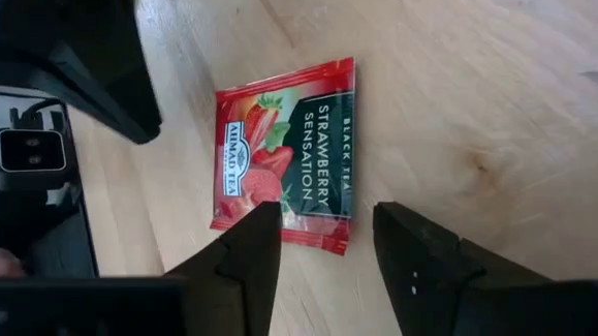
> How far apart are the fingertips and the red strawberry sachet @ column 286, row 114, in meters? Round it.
0.04
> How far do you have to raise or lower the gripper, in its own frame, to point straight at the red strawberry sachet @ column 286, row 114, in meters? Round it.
up 0.02
